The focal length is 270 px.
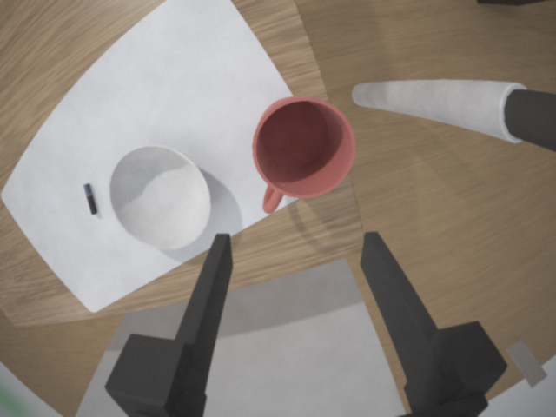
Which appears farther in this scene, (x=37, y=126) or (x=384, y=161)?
(x=384, y=161)

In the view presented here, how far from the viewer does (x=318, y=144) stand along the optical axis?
303 mm

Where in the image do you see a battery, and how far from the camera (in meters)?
(90, 198), 0.314 meters

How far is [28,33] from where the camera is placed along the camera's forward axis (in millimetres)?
216

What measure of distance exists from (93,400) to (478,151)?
1.848m

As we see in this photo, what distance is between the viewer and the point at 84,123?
281 millimetres

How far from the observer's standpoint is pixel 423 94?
46.7 cm

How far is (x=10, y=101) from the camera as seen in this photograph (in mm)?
253

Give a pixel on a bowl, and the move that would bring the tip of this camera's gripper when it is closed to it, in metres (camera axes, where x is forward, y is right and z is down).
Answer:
(159, 196), offset (0.179, -0.160, -0.037)

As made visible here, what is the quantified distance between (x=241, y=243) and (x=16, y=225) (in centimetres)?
43.4

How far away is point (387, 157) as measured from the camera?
1050 millimetres

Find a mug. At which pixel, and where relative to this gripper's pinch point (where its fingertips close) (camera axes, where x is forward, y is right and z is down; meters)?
(301, 148), offset (0.161, 0.017, -0.089)

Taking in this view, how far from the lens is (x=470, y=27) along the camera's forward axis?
803mm

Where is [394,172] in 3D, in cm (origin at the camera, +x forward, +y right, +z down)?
(107.7, 49.5, -15.3)

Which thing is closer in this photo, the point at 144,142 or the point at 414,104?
the point at 144,142

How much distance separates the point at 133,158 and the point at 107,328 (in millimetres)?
1739

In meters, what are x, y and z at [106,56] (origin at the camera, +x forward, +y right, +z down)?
(0.249, -0.209, -0.186)

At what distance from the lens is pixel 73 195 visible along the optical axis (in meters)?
0.320

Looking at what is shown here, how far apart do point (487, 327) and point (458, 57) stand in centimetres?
200.0

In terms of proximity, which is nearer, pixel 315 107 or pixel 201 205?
pixel 315 107
